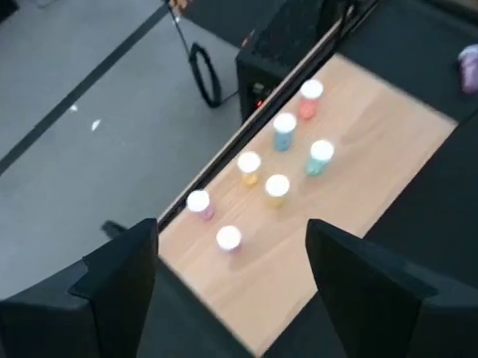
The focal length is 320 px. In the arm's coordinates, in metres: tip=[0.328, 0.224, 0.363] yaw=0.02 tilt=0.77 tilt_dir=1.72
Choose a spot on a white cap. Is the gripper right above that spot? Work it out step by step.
White cap: pixel (230, 237)
Where the gripper would land: (244, 300)
Gap right in the picture ≈ -0.012 m
Gap up in the picture ≈ 0.065 m
Picture right, in the arm's axes = (cos(yaw), sin(yaw)) = (cos(0.02), sin(0.02)) = (1.000, 0.020)
Picture up, in the arm's axes = (-sin(yaw), cos(yaw)) = (-0.020, 1.000)
Move = gap right · picture right + gap up · picture up = -0.012 · (1.000, 0.020) + 0.065 · (-0.020, 1.000) = (-0.013, 0.065) m
New position = tip + move = (0.328, 0.224) + (-0.013, 0.065) = (0.315, 0.289) m
Length of the move = √((-0.013)² + 0.065²) = 0.066 m
Lined up (within 0.02 m)? 0.066 ≥ 0.02, so no
